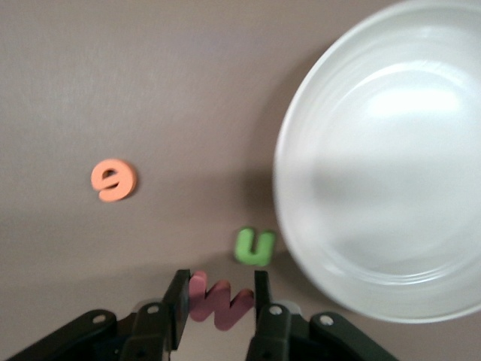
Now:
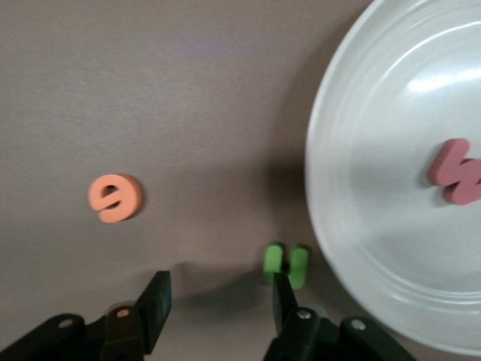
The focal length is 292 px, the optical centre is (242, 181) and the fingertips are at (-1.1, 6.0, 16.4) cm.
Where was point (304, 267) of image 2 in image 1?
[270, 249]
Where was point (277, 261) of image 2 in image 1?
[248, 243]
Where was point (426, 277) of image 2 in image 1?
[369, 263]
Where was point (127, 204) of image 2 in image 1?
[124, 186]
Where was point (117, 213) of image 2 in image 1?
[115, 193]
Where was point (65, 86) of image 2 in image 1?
[76, 79]
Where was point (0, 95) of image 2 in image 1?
[16, 82]
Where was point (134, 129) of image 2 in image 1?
[135, 122]
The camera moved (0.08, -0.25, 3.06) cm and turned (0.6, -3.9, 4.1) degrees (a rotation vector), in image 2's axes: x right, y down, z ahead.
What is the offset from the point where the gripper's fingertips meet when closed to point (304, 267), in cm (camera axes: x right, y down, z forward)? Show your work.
In image 1: (270, 249)
Lens distortion: small
Without the rotation = (270, 249) rotated by (-0.6, 3.9, -4.1) degrees = (295, 250)
Shift in y = 250 - 267 = -17 px
Pixels from centre = 250 - 181 = 69 px
Depth = (focal length × move down - pixels from centre × move ahead) / shift = (292 × (-0.25) - 69 × 3.06) / (-17) = (-73 - 211.14) / (-17) = -284.14 / (-17) = 16.7 cm
Right of the camera = (x - centre x) × depth / focal length = (304 - 242) × 16.7 / 292 = 3.5 cm
Down from the camera = (y - centre y) × depth / focal length = (267 - 181) × 16.7 / 292 = 4.9 cm
From the fingertips = (right, down, depth) - fingertips = (3.5, 4.9, 16.7) - (-1.1, 6.0, 16.4) = (4.6, -1.1, 0.3) cm
Between the fingers? maybe
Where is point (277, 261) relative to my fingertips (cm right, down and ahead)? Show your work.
In image 1: (248, 243)
Lens distortion: small
Without the rotation = (248, 243) rotated by (-0.6, 3.9, -4.1) degrees = (273, 245)
Shift in y = 245 - 261 = -16 px
Pixels from centre = 245 - 181 = 64 px
Depth = (focal length × move down - pixels from centre × move ahead) / shift = (292 × (-0.25) - 64 × 3.06) / (-16) = (-73 - 195.84) / (-16) = -268.84 / (-16) = 16.8 cm
Right of the camera = (x - centre x) × depth / focal length = (277 - 242) × 16.8 / 292 = 2.0 cm
Down from the camera = (y - centre y) × depth / focal length = (261 - 181) × 16.8 / 292 = 4.6 cm
From the fingertips = (right, down, depth) - fingertips = (2.0, 4.6, 16.8) - (-1.1, 6.0, 16.4) = (3.1, -1.4, 0.4) cm
Between the fingers? maybe
